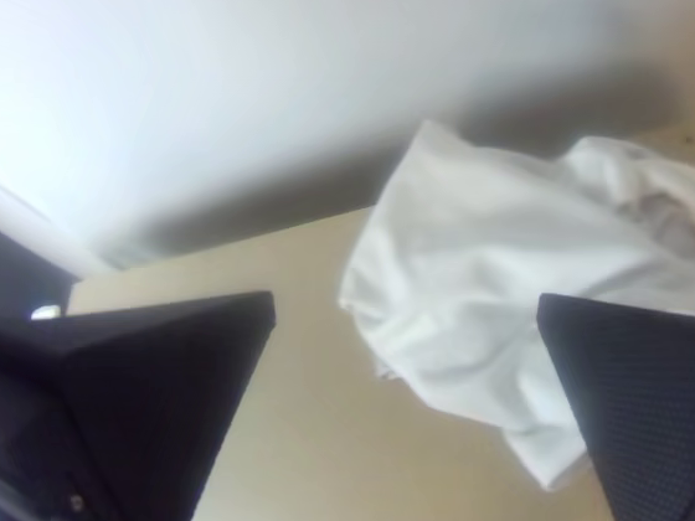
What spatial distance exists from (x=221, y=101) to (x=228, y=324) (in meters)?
0.577

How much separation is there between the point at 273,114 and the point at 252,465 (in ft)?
1.547

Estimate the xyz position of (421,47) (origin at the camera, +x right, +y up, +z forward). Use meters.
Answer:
(0.085, 0.256, 0.464)

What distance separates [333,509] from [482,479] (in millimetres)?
141

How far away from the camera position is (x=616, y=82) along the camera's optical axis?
45.6cm

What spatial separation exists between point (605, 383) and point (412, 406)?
0.945ft

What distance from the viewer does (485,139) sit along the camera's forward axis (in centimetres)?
59.1

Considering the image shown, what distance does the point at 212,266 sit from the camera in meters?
0.578

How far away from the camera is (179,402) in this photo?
7.1 cm

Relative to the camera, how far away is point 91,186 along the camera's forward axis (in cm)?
87.6

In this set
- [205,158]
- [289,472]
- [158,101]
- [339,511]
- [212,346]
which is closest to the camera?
[212,346]

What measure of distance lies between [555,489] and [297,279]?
1.093 ft

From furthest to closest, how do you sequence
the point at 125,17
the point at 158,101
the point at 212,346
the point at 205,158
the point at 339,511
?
the point at 205,158 → the point at 158,101 → the point at 125,17 → the point at 339,511 → the point at 212,346

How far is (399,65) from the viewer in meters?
0.493

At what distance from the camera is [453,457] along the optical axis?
0.999ft

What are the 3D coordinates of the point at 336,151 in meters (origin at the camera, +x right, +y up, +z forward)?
(-0.018, 0.170, 0.660)

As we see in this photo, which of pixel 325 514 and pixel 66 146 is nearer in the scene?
pixel 325 514

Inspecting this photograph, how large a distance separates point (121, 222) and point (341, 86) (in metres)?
0.780

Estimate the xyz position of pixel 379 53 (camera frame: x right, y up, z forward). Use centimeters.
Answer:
(3.4, 25.3, 48.1)

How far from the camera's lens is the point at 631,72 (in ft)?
1.427

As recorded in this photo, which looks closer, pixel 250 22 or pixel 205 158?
pixel 250 22

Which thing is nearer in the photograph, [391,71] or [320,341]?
[320,341]

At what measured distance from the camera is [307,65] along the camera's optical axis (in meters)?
0.509
